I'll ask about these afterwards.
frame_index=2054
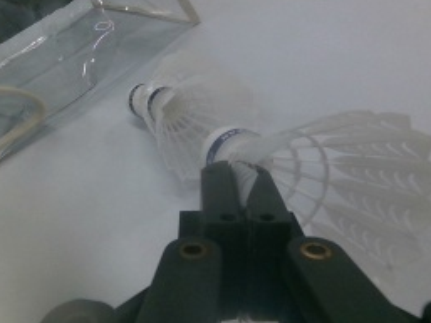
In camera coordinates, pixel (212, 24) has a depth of 0.36 metres.
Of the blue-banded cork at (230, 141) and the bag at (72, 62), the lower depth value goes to the blue-banded cork.
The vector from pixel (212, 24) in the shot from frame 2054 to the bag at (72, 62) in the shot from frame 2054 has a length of 0.15 metres.
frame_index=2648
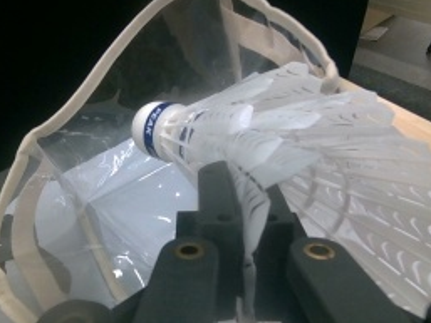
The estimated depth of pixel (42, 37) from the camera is 1.01 metres.
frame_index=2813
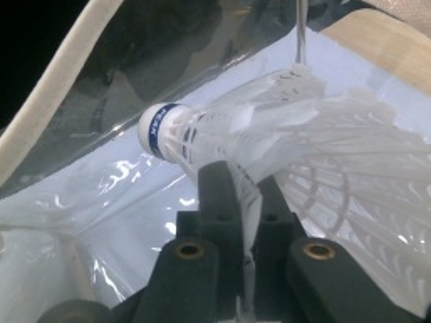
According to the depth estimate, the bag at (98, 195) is 0.32 metres from the camera.
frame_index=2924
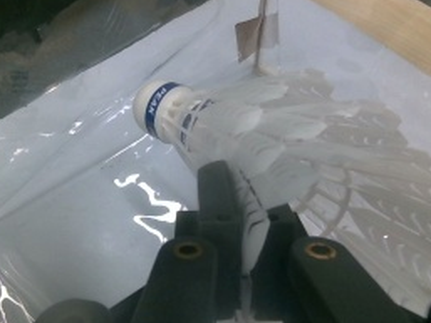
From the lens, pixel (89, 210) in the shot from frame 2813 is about 0.31 metres away.
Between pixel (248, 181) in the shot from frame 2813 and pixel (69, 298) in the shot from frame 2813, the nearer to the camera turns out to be pixel (248, 181) in the shot from frame 2813.
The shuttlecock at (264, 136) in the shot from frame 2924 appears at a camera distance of 0.14 metres.
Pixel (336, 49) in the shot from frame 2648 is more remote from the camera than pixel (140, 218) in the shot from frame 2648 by 0.94 metres.
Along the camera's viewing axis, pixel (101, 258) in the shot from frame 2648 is 0.37 metres out.
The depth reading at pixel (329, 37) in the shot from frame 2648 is 1.29 metres.
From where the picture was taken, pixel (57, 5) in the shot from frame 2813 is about 0.92 metres away.
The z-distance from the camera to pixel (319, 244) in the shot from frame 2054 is 0.07 metres.
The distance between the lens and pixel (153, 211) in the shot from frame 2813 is 0.30 metres.
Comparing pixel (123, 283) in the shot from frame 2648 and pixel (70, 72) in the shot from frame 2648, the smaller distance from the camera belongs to pixel (123, 283) in the shot from frame 2648.
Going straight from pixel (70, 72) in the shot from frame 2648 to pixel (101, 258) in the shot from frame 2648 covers 0.91 metres.
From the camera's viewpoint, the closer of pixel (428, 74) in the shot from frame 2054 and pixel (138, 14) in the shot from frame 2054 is pixel (428, 74) in the shot from frame 2054.
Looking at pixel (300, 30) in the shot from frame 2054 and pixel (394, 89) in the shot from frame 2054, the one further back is pixel (300, 30) in the shot from frame 2054.
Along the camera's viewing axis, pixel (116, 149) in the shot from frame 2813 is 0.35 metres out.
